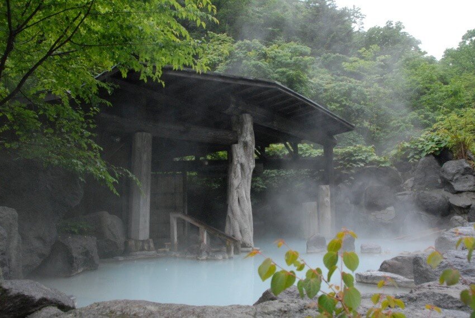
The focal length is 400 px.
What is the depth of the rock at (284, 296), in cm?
276.0
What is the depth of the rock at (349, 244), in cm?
814.8
